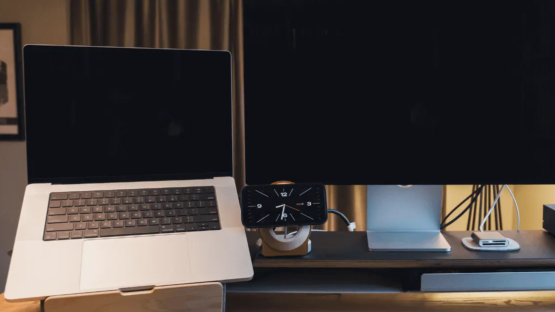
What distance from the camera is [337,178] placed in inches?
45.1

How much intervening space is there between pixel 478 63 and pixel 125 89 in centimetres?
68

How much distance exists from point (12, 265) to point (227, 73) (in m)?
0.51

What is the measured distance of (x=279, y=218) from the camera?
3.41 feet

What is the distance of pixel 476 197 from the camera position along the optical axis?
131 cm

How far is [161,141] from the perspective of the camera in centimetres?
113

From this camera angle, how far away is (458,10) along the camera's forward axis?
1100 mm

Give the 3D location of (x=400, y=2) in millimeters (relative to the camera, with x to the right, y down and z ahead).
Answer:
(240, -298, 1115)

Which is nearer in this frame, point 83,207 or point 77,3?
point 83,207

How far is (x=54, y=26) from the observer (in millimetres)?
3145

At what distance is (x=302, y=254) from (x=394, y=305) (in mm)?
208

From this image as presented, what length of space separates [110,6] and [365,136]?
7.58 feet

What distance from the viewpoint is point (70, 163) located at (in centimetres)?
110

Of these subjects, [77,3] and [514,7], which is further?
[77,3]

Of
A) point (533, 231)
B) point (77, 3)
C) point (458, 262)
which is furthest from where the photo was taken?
point (77, 3)

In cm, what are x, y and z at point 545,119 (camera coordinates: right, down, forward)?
(53, -7, 109)

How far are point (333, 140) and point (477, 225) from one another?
5.86ft

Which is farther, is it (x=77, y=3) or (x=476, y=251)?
(x=77, y=3)

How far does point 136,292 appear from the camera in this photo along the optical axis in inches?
35.6

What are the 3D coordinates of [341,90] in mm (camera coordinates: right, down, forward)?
(127, -130, 1136)

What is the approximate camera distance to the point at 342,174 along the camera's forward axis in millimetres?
1145

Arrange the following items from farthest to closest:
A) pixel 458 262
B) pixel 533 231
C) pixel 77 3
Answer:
pixel 77 3 > pixel 533 231 > pixel 458 262

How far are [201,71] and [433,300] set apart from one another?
0.64 meters
